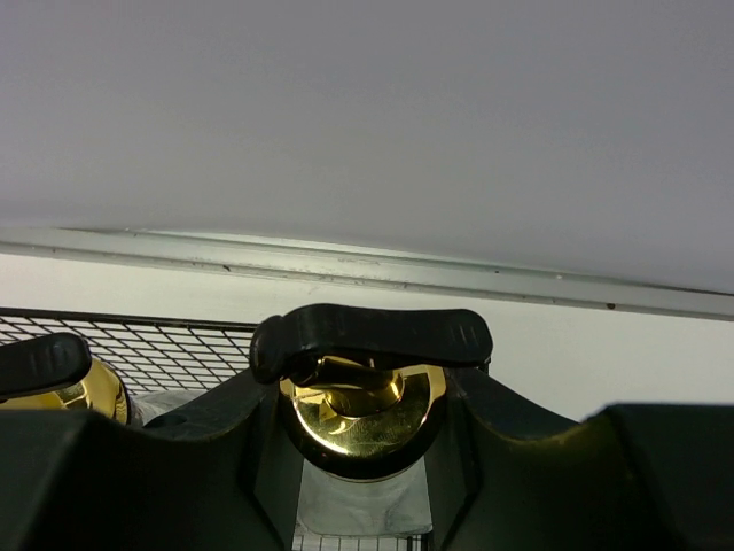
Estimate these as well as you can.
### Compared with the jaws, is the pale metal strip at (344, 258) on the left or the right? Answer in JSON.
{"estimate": "left"}

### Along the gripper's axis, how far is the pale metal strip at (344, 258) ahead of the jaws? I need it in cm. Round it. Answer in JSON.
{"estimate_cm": 23}

